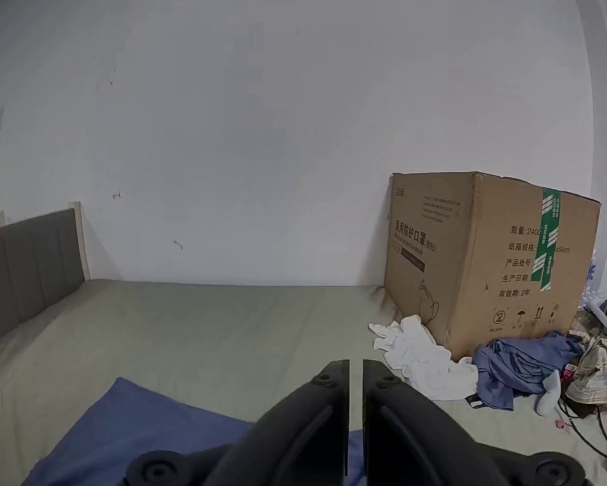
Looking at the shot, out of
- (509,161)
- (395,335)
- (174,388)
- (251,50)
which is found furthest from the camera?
(509,161)

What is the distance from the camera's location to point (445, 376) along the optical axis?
50.5cm

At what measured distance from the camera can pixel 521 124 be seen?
1002mm

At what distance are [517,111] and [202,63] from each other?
4.984 feet

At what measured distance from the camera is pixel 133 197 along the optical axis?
3.654 feet

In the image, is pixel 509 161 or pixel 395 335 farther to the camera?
pixel 509 161

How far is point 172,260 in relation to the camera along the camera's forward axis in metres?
1.18

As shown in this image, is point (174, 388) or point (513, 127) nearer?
point (174, 388)

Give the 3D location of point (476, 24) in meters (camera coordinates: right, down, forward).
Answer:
(0.795, -1.129, 0.889)

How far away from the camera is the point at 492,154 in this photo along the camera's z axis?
1048 millimetres

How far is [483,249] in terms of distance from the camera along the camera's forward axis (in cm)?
51.9

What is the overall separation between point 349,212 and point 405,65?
2.306 feet

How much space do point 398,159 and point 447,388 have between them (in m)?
0.91

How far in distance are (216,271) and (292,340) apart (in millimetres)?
582

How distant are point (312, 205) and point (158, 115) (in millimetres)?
808

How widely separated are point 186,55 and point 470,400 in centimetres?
156.1

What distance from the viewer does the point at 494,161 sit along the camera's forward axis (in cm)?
105.5

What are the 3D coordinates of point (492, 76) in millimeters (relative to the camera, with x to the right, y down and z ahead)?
(879, -844, 954)

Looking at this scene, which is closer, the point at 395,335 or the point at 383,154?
the point at 395,335

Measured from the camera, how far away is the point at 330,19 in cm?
93.1

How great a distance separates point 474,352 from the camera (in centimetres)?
52.3

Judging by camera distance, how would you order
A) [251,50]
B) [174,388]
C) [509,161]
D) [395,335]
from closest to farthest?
[174,388]
[395,335]
[251,50]
[509,161]

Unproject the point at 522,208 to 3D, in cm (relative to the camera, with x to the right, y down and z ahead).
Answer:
(50.5, -8.8, 49.4)
